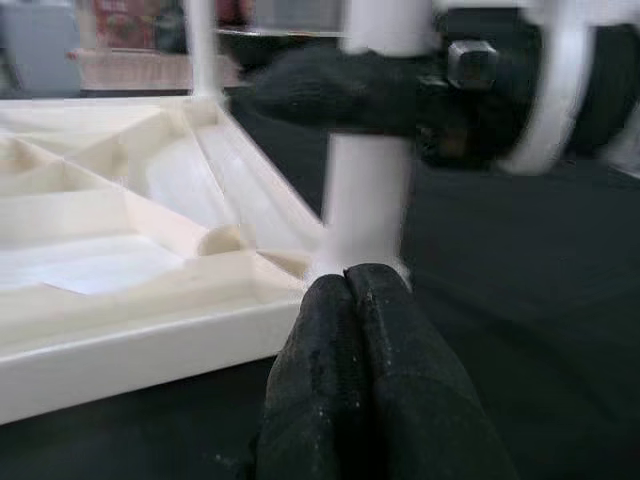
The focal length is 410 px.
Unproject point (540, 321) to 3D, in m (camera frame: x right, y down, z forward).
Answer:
(0.129, 0.050, 0.243)

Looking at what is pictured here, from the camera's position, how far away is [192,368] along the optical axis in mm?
182

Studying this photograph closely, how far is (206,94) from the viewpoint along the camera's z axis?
0.51 meters

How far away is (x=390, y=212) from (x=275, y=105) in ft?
0.24

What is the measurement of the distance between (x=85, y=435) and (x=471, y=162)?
188 millimetres

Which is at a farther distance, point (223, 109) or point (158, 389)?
point (223, 109)

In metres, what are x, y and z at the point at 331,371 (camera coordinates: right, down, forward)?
(0.001, 0.020, 0.061)

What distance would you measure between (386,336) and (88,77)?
4.355ft

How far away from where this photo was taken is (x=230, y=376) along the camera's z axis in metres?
0.19

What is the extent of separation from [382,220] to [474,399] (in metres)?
0.13

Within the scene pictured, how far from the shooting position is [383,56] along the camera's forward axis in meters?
0.15

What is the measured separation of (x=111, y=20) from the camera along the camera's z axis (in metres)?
1.08

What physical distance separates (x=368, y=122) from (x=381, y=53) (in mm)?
25

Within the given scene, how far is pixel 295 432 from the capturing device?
0.185 feet

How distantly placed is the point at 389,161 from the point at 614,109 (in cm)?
7.8

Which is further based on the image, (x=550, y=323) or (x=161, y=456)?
(x=550, y=323)

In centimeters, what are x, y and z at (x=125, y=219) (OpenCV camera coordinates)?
(-13.9, -1.4, 28.1)

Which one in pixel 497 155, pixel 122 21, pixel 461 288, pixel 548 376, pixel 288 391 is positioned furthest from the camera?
pixel 122 21

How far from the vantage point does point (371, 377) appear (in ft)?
0.21

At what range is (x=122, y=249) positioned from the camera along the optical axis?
0.862 feet

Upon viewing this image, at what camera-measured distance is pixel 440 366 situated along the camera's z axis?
0.06m

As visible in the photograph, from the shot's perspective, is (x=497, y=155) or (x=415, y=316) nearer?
(x=415, y=316)

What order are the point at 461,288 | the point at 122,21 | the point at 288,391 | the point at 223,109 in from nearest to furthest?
1. the point at 288,391
2. the point at 461,288
3. the point at 223,109
4. the point at 122,21
